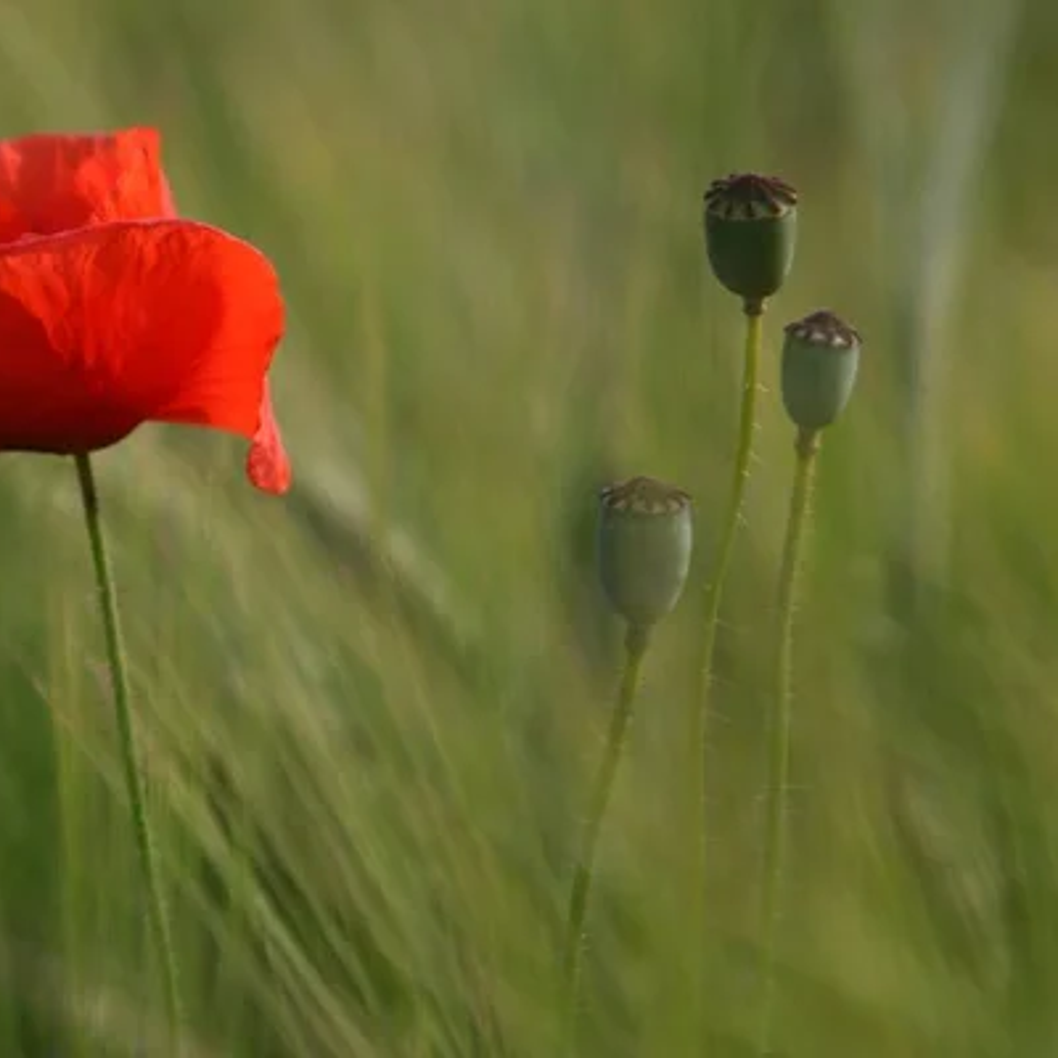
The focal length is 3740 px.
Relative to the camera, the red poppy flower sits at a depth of 18 inches.
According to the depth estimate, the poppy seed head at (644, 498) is 18 inches from the camera.
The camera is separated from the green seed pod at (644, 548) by 18 inches.
